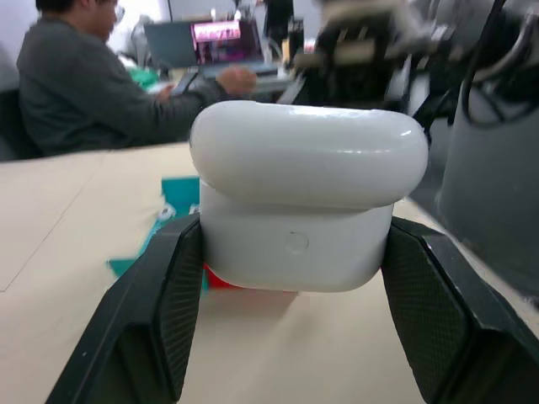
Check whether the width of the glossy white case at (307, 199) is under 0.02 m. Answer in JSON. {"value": false}
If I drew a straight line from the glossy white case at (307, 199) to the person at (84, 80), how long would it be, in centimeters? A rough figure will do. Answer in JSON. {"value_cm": 94}
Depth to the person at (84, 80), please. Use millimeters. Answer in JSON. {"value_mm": 830}
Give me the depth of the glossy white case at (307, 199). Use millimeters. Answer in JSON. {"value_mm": 76}
